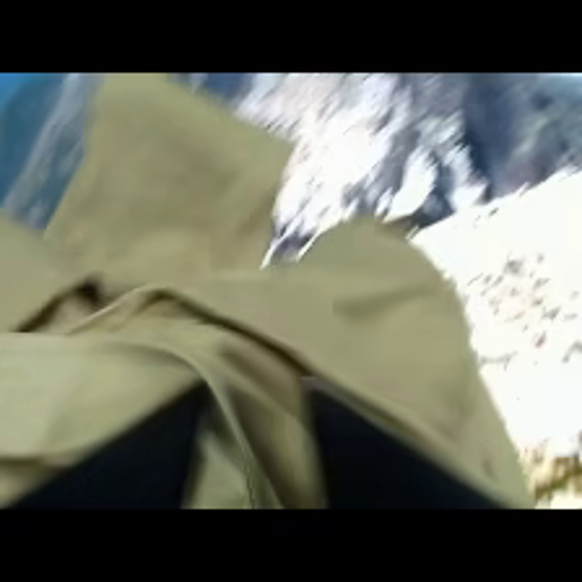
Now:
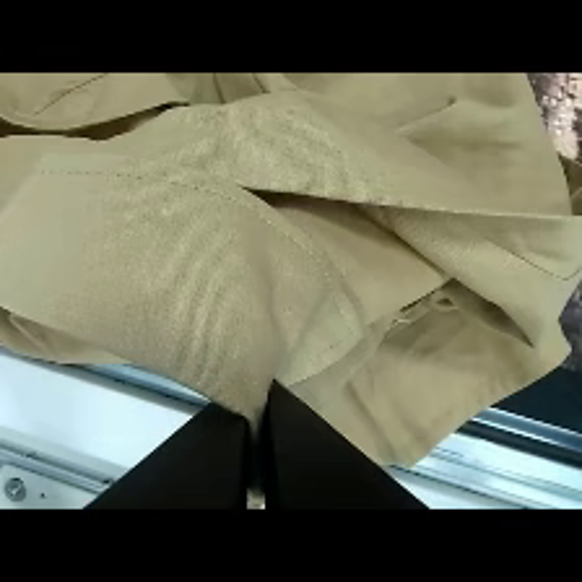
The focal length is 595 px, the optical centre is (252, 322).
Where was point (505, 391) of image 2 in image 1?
out of view
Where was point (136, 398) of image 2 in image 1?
out of view
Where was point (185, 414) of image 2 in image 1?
out of view
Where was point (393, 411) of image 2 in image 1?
out of view
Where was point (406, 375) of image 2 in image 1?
out of view
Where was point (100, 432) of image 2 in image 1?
out of view
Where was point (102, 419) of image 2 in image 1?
out of view
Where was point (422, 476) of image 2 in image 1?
out of view
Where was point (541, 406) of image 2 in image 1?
out of view
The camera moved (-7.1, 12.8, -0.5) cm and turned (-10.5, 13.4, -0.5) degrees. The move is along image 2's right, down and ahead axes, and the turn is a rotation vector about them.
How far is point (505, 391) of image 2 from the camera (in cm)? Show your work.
Match in image 1: out of view, so can't triangulate
Depth by eye ~ 39.5 cm
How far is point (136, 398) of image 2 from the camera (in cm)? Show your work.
Match in image 1: out of view, so can't triangulate
Depth by eye ~ 48.1 cm
